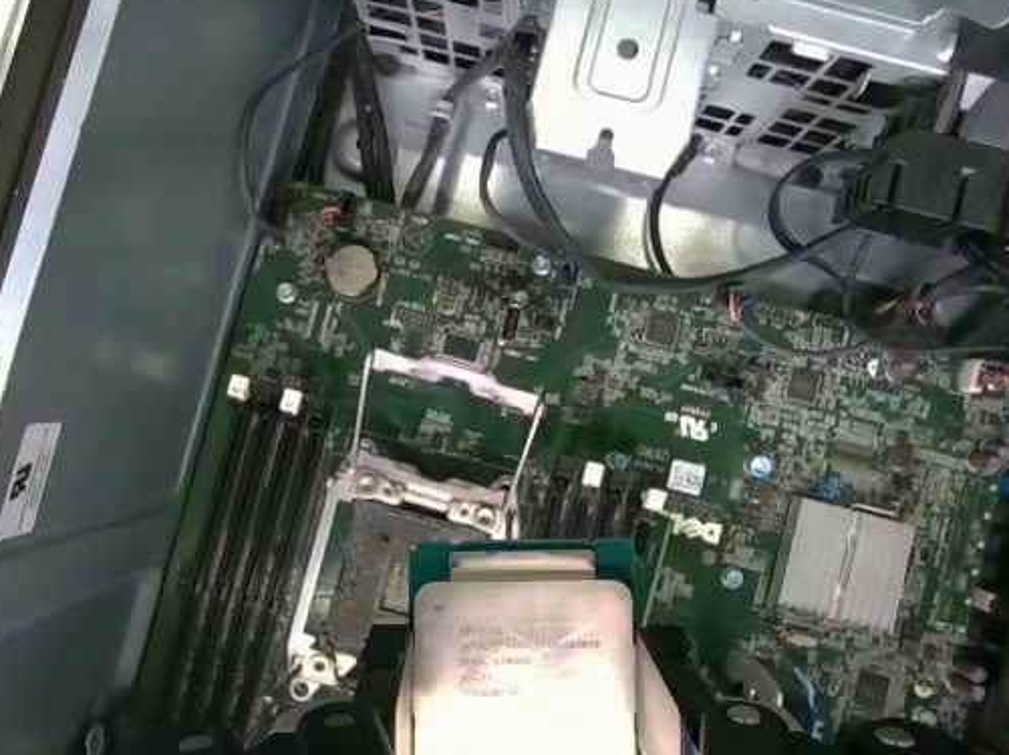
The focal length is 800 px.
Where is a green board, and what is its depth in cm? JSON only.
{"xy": [657, 387], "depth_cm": 31.0}
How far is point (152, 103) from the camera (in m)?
0.210
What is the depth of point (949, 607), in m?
0.302
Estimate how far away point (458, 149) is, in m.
0.333
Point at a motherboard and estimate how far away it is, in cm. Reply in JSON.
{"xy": [429, 381], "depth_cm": 31.1}
